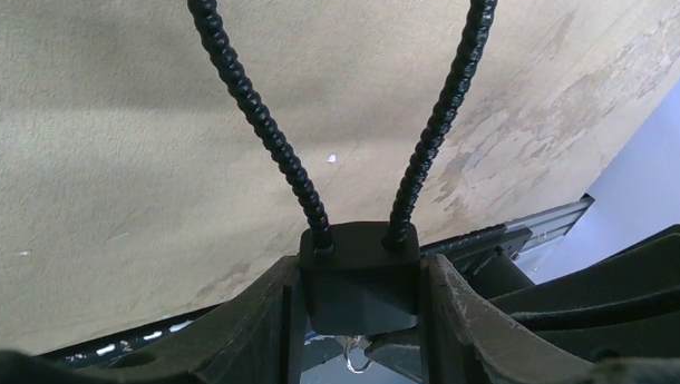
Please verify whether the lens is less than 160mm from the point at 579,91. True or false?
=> false
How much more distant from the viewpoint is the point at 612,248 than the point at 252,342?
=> The depth offset of the point at 612,248 relative to the point at 252,342 is 560mm.
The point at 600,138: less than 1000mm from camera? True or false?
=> true
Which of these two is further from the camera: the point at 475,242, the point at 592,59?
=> Given the point at 475,242 and the point at 592,59, the farther one from the lens is the point at 475,242.
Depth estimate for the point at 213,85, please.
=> The depth of the point at 213,85 is 165mm.
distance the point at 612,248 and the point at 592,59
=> The estimated distance from the point at 592,59 to the point at 612,248 is 417mm.
